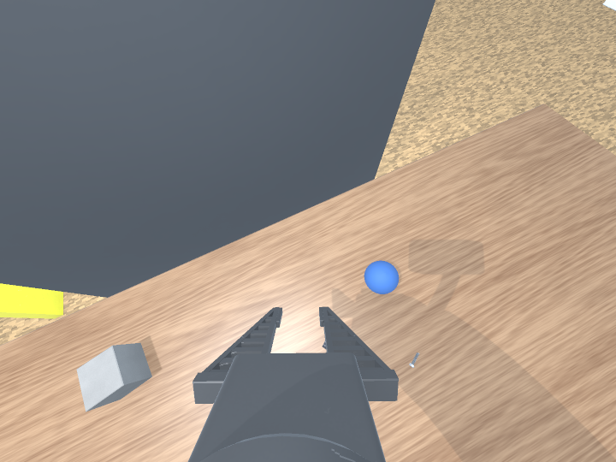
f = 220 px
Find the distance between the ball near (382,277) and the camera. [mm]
251 millimetres
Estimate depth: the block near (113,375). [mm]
228 millimetres
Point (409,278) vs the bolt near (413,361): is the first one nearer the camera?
no
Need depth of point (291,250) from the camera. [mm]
312 millimetres
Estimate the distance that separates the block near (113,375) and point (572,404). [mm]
469 millimetres
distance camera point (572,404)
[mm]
227 millimetres
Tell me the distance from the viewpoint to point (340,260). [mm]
301 millimetres
